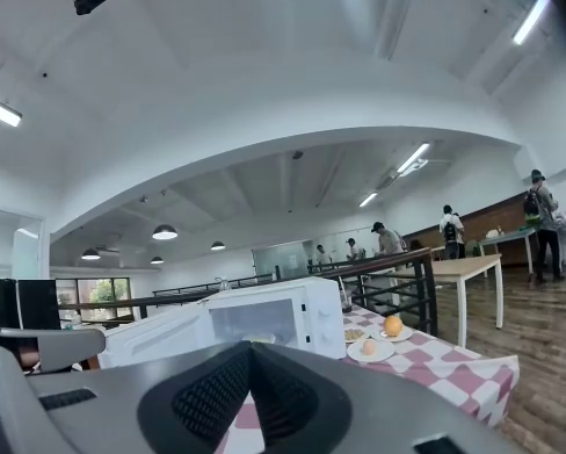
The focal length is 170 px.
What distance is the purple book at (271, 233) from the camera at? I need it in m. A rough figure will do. I can't spot any purple book.
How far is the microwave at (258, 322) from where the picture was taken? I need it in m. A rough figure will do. It's about 0.5 metres away.
